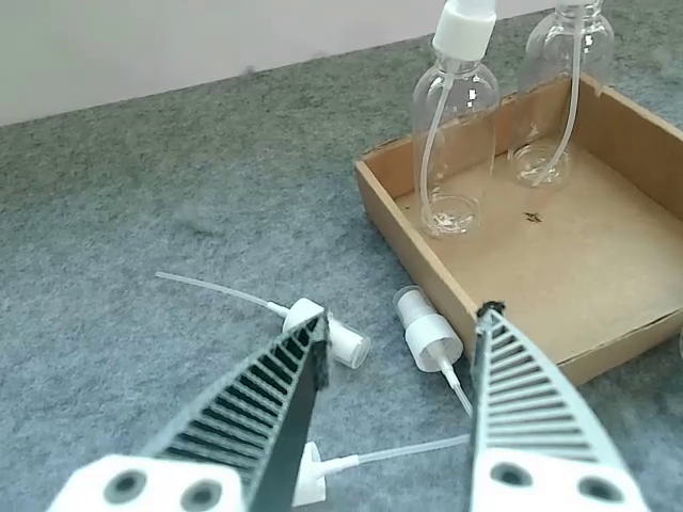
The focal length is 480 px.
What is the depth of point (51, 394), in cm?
25.5
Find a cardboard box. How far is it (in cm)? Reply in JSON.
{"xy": [587, 277], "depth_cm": 25.0}
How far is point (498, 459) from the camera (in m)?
0.077
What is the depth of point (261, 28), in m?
0.412
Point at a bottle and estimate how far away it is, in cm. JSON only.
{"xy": [456, 98], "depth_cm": 21.9}
